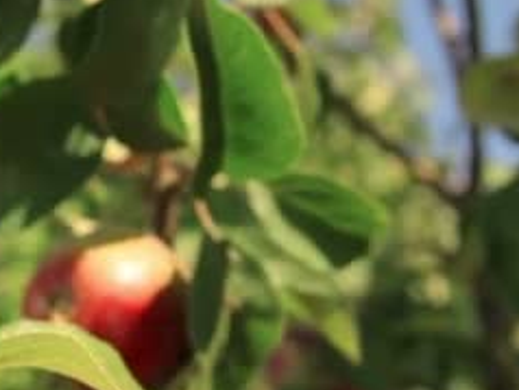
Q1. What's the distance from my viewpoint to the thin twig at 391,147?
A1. Estimated at 32 inches.

